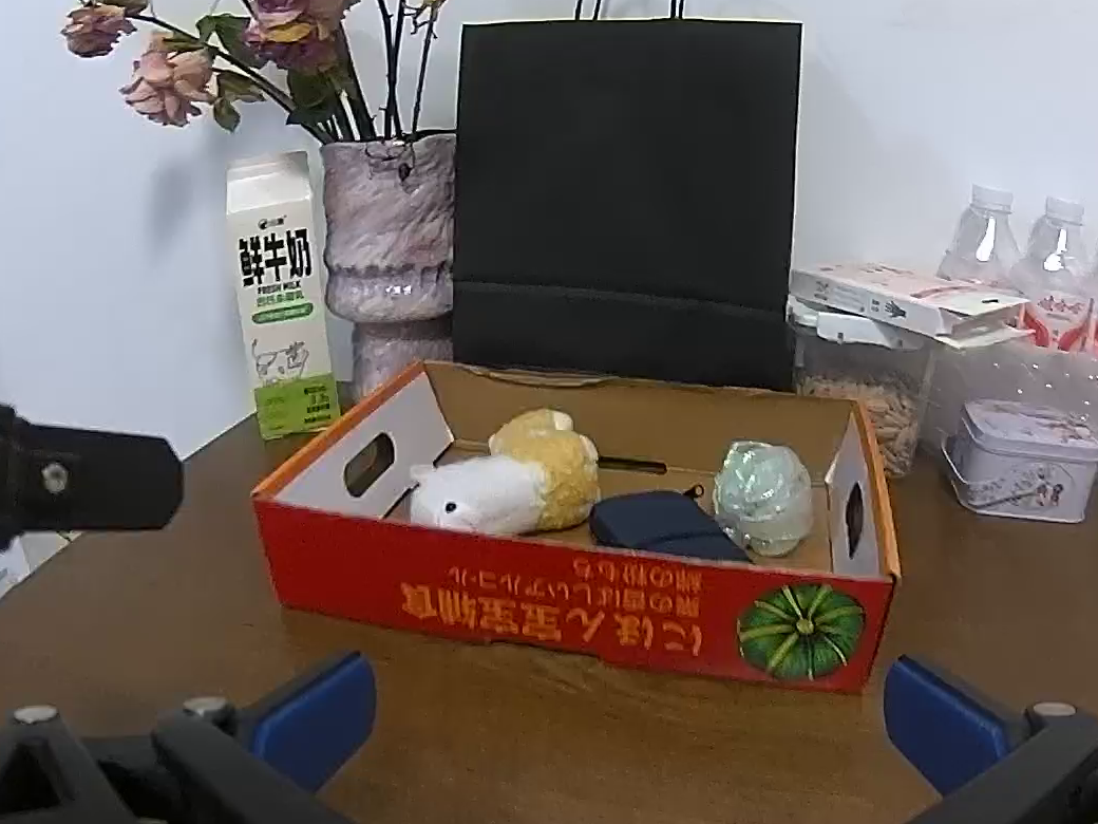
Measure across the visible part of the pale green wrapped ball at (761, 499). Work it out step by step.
Physical size: about 6.3 cm
Edge pixels: (711, 499), (814, 499)
Size in pixels = 814 - 711 = 103 px
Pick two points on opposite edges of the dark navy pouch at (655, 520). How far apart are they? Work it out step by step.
Physical size: about 8.0 cm
Edge pixels: (590, 513), (723, 529)
Size in pixels = sqrt((723 - 590)^2 + (529 - 513)^2) = 134 px
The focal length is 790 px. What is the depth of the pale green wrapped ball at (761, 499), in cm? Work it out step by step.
Distance from the camera = focal length * physical size / size in pixels = 790 * 6.3 / 103 = 48.3 cm
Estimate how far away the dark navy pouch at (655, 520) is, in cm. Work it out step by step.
Distance from the camera = focal length * physical size / size in pixels = 790 * 8.0 / 134 = 47.2 cm
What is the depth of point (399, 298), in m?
0.59
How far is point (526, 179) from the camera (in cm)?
53.9
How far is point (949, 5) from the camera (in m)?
0.50
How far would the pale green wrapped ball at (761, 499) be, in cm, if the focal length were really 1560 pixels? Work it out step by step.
Distance from the camera = focal length * physical size / size in pixels = 1560 * 6.3 / 103 = 95.4 cm
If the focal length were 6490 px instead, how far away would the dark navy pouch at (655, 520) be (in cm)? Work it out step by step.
Distance from the camera = focal length * physical size / size in pixels = 6490 * 8.0 / 134 = 387.5 cm
